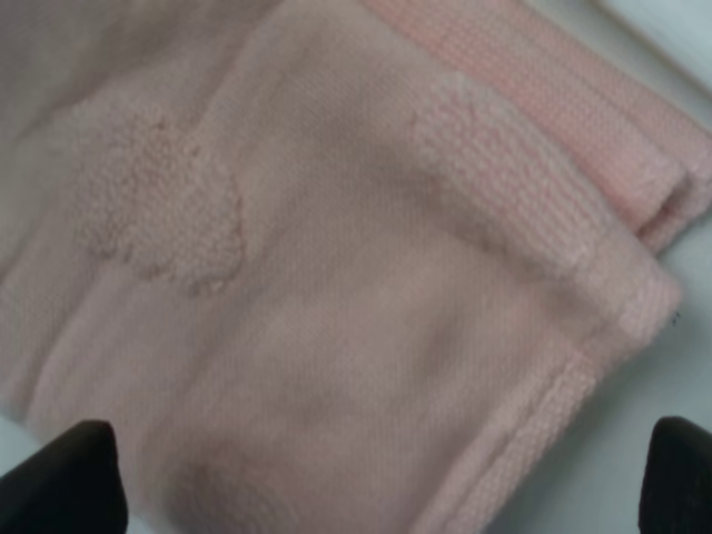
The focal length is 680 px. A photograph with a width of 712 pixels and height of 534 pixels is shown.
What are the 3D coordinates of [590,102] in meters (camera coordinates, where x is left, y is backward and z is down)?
(-0.046, -0.135, -0.033)

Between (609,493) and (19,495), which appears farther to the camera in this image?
(609,493)

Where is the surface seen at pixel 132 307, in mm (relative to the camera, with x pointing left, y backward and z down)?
(51, -155, 9)

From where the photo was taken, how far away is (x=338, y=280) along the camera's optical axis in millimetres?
146

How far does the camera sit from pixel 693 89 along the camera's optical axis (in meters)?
0.133

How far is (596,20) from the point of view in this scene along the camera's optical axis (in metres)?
0.133

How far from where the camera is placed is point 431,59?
0.136m

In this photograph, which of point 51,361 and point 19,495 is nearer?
point 19,495

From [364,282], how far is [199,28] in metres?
0.063

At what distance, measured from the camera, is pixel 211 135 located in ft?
0.478

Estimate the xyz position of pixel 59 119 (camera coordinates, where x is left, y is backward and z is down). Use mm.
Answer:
(66, -151, -33)

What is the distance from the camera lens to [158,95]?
14.6 centimetres

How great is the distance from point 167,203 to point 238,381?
42mm

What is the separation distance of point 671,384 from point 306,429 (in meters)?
0.078

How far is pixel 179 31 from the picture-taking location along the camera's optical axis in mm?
143

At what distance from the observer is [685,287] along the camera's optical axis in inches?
5.49

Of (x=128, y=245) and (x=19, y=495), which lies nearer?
(x=19, y=495)

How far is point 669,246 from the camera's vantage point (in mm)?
138

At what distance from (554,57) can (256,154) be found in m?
0.064

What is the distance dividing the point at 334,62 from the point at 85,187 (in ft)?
0.203
